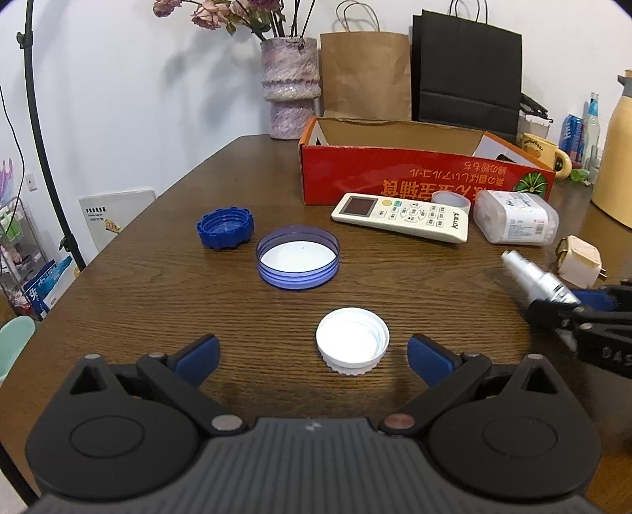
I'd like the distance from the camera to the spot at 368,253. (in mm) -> 251
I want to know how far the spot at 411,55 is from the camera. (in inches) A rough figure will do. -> 21
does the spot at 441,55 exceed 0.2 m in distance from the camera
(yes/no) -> yes
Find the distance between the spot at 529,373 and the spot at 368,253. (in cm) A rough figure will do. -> 19
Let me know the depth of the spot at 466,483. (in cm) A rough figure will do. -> 4
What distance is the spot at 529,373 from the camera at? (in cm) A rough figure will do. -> 7
